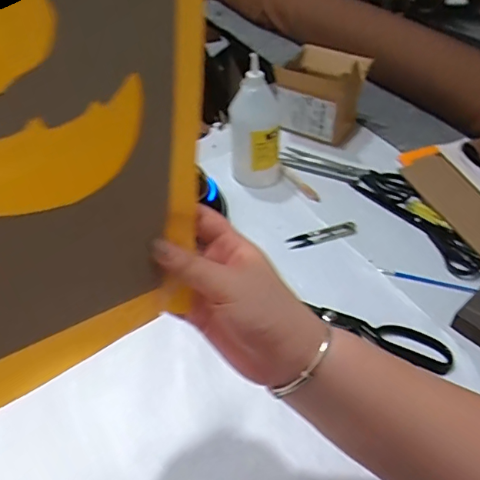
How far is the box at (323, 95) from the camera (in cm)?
86.8
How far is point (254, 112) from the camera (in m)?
0.71
